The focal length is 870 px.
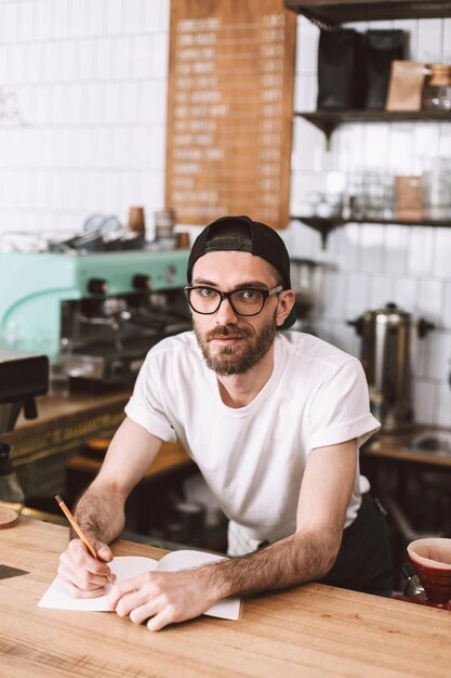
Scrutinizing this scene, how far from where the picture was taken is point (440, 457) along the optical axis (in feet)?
11.7

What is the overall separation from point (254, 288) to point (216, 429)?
15.5 inches

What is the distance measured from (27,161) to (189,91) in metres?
1.18

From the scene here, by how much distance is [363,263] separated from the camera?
4.28 m

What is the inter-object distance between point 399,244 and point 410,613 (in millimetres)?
2799

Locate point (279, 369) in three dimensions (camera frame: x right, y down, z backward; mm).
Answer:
(135, 77, -2186)

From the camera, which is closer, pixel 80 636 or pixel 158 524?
pixel 80 636

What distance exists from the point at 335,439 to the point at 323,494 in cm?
14

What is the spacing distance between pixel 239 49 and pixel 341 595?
3.48 meters

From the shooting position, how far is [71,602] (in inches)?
63.4

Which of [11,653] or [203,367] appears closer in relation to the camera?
[11,653]

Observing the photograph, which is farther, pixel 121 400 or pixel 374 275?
pixel 374 275

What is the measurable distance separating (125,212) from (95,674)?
3835 millimetres

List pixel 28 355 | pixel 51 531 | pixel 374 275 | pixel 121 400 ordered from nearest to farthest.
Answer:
pixel 51 531
pixel 28 355
pixel 121 400
pixel 374 275

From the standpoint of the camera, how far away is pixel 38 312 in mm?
3508

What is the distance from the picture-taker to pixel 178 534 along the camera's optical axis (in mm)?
3990

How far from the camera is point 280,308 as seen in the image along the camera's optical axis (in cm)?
218

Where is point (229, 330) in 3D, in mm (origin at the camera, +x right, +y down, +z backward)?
(10, -19, -2041)

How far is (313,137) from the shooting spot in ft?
14.3

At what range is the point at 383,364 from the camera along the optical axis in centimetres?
400

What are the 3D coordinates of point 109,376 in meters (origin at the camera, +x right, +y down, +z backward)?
(-0.47, 0.15, -3.55)

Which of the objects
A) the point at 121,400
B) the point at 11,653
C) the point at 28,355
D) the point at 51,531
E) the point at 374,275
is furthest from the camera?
the point at 374,275

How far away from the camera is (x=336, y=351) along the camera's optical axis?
86.7 inches
